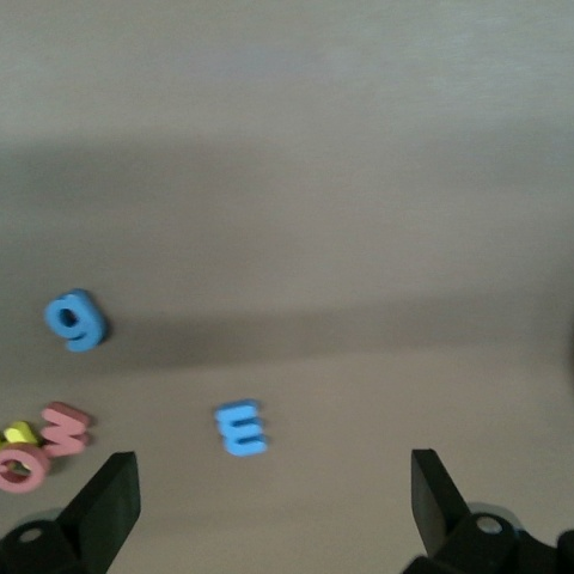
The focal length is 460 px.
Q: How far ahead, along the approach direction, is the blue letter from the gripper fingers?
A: 12 centimetres
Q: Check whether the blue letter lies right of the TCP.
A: no
